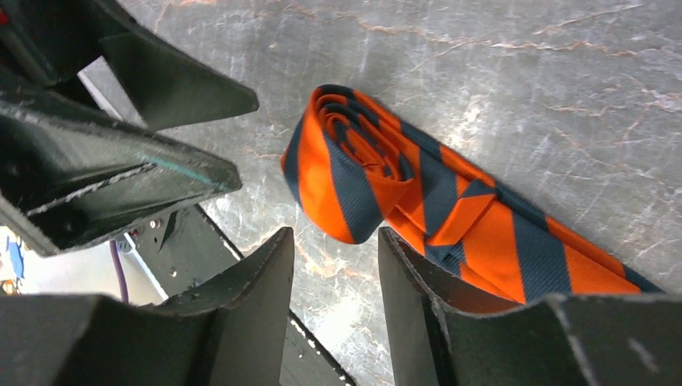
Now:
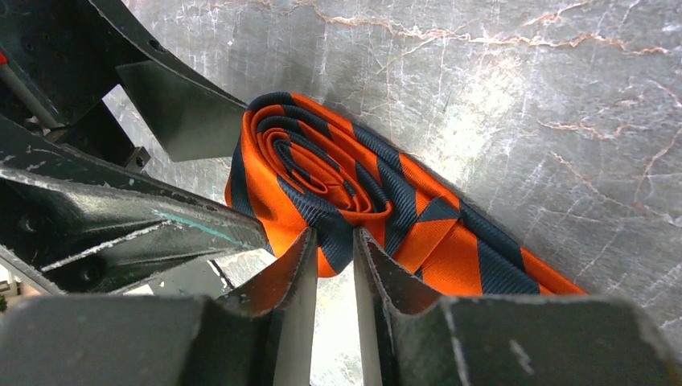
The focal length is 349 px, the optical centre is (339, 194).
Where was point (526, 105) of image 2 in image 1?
[535, 93]
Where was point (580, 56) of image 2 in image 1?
[575, 57]
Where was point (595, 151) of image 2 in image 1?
[587, 126]
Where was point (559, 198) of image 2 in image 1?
[560, 163]
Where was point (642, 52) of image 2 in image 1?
[619, 54]
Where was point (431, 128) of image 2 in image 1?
[457, 113]
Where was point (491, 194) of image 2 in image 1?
[507, 163]
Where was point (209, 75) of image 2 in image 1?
[246, 74]
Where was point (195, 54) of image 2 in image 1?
[233, 55]
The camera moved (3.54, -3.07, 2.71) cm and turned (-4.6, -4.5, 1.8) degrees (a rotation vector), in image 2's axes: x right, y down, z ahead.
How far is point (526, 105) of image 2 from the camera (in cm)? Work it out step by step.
Match in image 1: (535, 93)
Lens distortion: small
Corrected for the turn = (535, 93) rotated by (4.6, 4.5, -1.8) degrees = (575, 49)
Disparity in y = 49 - 105 = -56 px
Pixels from centre = 49 - 194 = -145 px
Depth = (focal length * move down - pixels from centre * move ahead) / disparity = (349 * (-3.07) - (-145) * 2.71) / (-56) = (-1071.43 - (-392.95)) / (-56) = -678.48 / (-56) = 12.1 cm
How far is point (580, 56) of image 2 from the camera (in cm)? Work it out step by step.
Match in image 1: (575, 57)
Lens distortion: small
Corrected for the turn = (575, 57) rotated by (4.6, 4.5, -1.8) degrees = (622, 5)
Disparity in y = 5 - 56 = -51 px
Pixels from centre = 5 - 194 = -189 px
Depth = (focal length * move down - pixels from centre * move ahead) / disparity = (349 * (-3.07) - (-189) * 2.71) / (-51) = (-1071.43 - (-512.19)) / (-51) = -559.24 / (-51) = 11.0 cm
